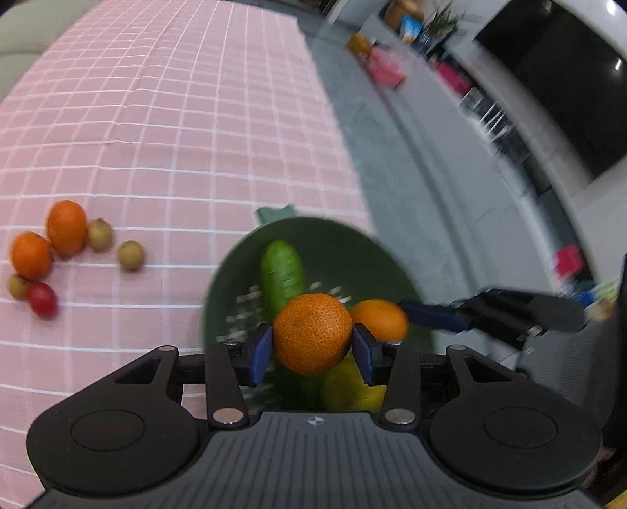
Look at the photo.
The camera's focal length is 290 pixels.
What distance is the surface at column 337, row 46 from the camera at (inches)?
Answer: 69.4 in
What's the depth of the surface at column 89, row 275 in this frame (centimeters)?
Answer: 20.1 cm
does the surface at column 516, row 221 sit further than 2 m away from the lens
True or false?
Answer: false
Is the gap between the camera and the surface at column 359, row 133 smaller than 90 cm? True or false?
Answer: false
